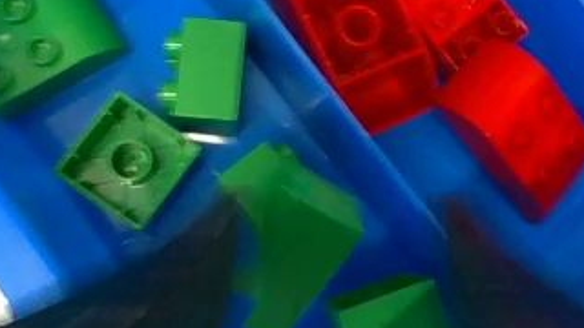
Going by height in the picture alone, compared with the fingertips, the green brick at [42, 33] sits higher.
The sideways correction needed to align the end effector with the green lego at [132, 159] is 6.8 centimeters left.
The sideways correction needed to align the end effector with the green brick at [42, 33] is 9.7 centimeters left.
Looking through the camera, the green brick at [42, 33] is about 22.3 centimeters away.
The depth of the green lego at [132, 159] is 22.3 centimeters.
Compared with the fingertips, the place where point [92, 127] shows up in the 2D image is higher.
